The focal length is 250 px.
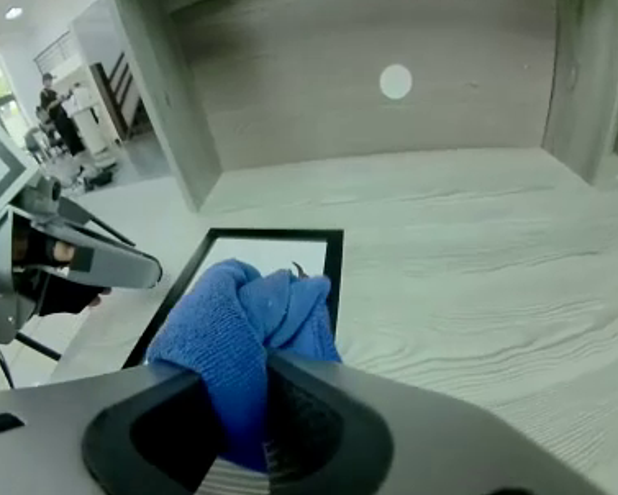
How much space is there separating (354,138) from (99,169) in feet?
8.507

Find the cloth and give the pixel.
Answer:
[238,323]

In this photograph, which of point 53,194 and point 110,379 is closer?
point 110,379

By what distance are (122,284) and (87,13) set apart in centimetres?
468.6

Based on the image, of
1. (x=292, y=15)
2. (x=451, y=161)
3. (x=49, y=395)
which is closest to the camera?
(x=49, y=395)

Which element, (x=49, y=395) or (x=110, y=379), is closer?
(x=49, y=395)

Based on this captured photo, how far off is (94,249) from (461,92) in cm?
50.6

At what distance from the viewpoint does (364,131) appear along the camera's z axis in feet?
1.242

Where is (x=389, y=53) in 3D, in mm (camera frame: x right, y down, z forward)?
(130, -270, 296)

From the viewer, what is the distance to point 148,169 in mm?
1920

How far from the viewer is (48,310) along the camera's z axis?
0.456 feet

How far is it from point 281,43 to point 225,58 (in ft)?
0.282

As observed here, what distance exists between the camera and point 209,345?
8.8 centimetres

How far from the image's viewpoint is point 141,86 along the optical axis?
196mm

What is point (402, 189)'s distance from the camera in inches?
12.42

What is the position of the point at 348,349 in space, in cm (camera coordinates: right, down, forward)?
(3.0, 7.3, 17.6)

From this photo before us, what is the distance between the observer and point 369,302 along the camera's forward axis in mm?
203

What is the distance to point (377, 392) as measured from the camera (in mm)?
74
